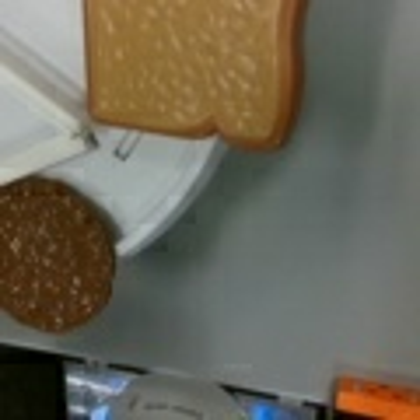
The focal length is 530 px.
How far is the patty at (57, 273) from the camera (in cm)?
25.1
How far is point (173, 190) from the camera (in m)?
0.22
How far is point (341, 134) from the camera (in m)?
0.29
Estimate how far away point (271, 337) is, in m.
0.35
